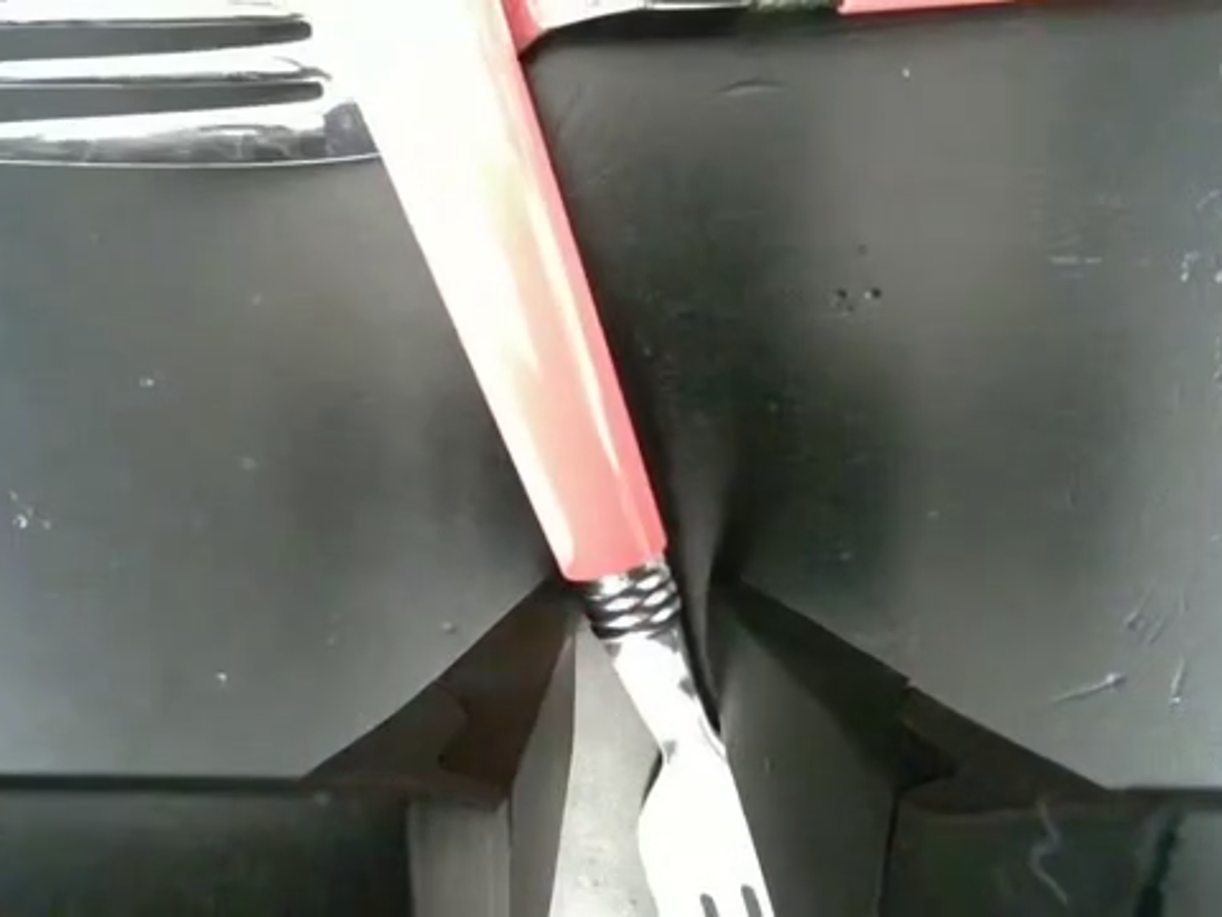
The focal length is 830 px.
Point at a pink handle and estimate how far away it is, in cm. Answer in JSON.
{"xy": [423, 49], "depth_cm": 8.0}
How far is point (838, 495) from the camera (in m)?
0.094
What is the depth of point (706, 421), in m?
0.093
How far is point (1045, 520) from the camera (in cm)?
9.2
